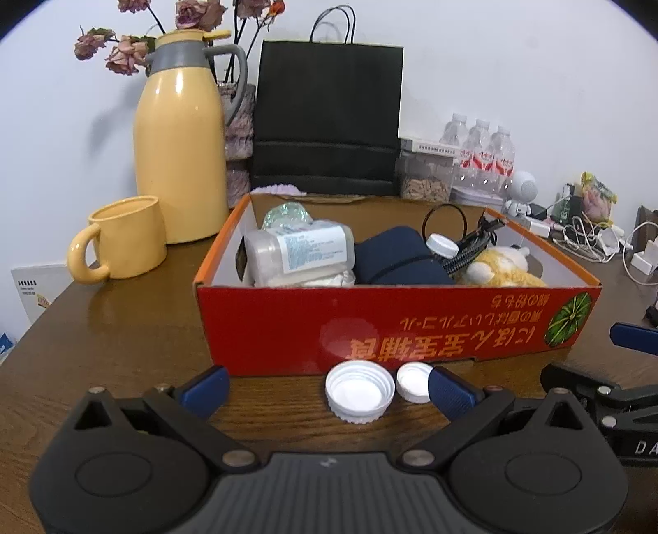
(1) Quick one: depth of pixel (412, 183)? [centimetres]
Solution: 51.5 cm
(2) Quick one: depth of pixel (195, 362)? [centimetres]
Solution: 20.0 cm
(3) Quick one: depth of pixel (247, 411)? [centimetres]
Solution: 16.9 cm
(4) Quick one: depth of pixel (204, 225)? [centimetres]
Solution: 38.6 cm
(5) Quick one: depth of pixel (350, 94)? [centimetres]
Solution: 43.5 cm
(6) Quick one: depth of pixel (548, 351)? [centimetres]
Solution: 22.3 cm
